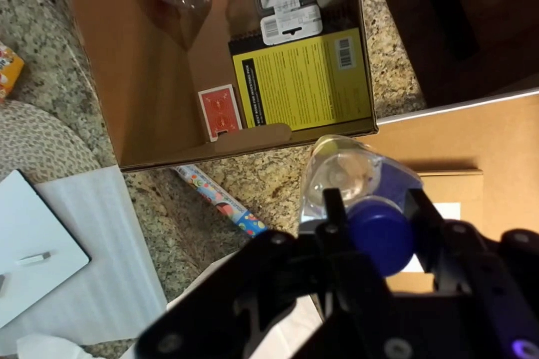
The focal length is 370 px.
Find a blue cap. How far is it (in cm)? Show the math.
Pixel: (380, 234)
Edge pixels: (356, 205), (408, 262)
Apparent size = sqrt((408 - 356)^2 + (262 - 205)^2) = 77 px
Physical size: about 3.1 cm
Distance = focal length * physical size / apparent size = 370 * 3.1 / 77 = 14.9 cm
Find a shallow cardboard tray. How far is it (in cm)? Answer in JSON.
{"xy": [517, 144], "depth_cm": 59.8}
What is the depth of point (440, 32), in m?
0.585
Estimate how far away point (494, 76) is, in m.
0.584
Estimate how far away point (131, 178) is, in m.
0.601
